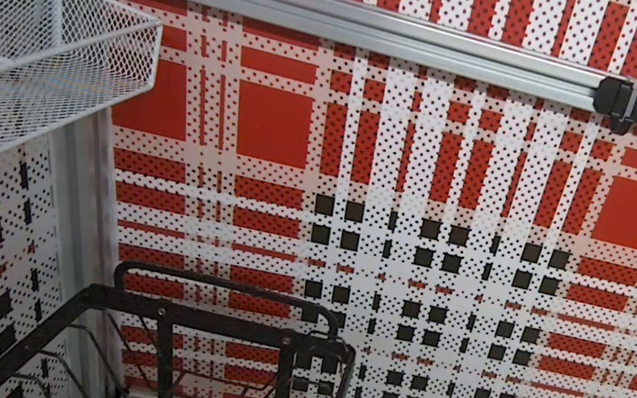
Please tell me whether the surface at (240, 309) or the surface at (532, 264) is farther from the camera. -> the surface at (240, 309)
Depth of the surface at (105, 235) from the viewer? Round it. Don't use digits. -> sixty-three centimetres
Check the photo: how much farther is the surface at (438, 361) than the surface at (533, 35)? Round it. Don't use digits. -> nineteen centimetres
